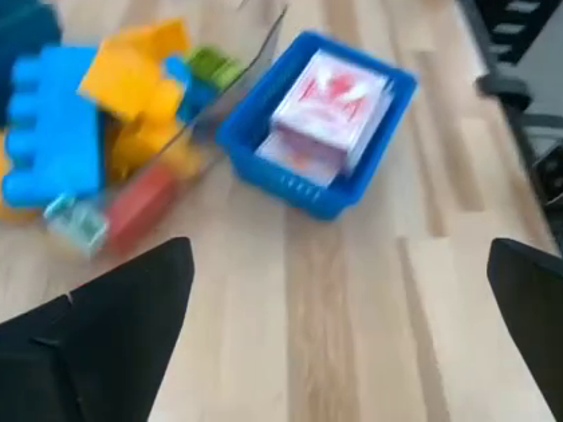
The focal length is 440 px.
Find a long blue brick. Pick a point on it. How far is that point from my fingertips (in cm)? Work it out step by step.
Where the fingertips would meet: pixel (347, 261), depth ≈ 11.0 cm
Long blue brick: pixel (55, 126), depth ≈ 28.8 cm
Forward = object depth − fingertip depth = 28.8 − 11.0 = 17.8 cm
Right of the fingertips ≈ -17.8 cm
Down from the fingertips ≈ -5.8 cm
Total distance = √(forward² + right² + down²) = √(17.8² + (-17.8)² + (-5.8)²) = 25.8 cm
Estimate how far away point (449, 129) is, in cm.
43.2
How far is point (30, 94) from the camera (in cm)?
30.4
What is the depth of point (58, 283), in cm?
29.6
